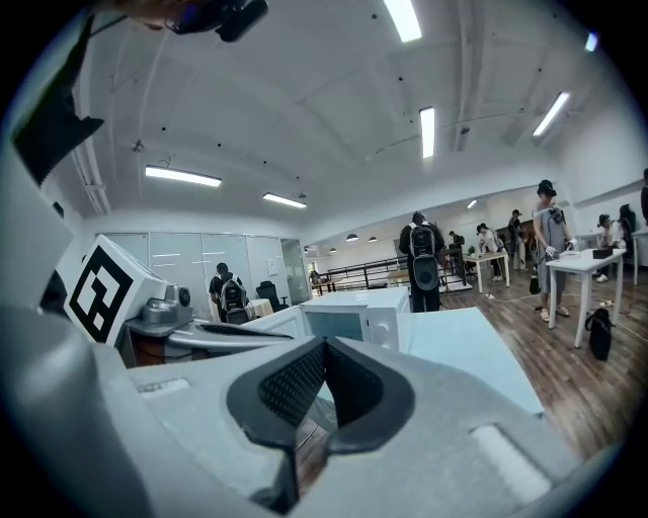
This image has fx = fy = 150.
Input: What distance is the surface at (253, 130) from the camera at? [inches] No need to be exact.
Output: Maybe 79 in.
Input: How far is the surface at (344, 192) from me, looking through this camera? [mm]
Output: 4351 mm from the camera.
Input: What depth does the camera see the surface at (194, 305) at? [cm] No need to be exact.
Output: Somewhere near 239 cm.
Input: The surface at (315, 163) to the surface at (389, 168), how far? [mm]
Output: Estimated: 1980 mm.
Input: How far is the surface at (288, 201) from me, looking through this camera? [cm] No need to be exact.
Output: 324 cm, roughly.
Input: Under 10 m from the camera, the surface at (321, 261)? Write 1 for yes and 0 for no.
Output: 1
